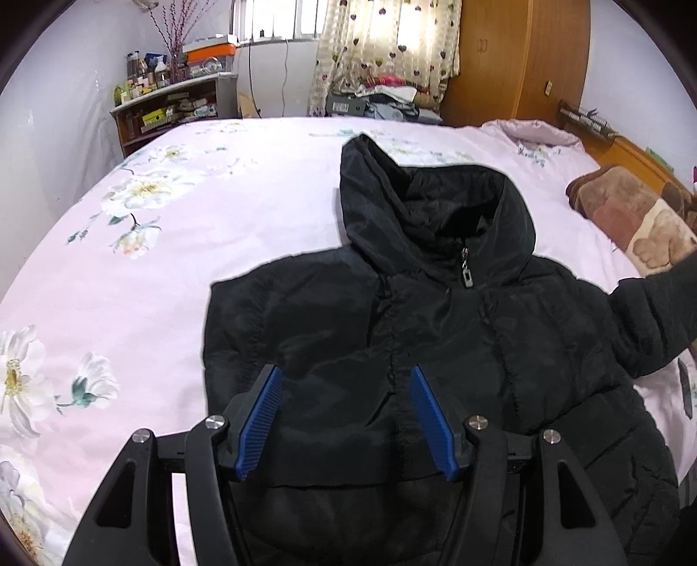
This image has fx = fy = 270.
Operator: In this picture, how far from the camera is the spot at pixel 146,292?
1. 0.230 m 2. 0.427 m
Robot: 1. 0.230 m
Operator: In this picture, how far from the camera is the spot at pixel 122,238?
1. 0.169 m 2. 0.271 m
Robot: 2. 0.271 m
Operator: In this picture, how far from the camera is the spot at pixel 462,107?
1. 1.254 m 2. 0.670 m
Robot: 1. 1.254 m
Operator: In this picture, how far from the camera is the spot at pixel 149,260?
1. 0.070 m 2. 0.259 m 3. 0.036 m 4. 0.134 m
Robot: 2. 0.259 m
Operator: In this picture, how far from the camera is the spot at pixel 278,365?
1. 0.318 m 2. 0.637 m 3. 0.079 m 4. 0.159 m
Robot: 4. 0.159 m
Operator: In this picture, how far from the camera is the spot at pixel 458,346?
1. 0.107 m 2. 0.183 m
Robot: 2. 0.183 m
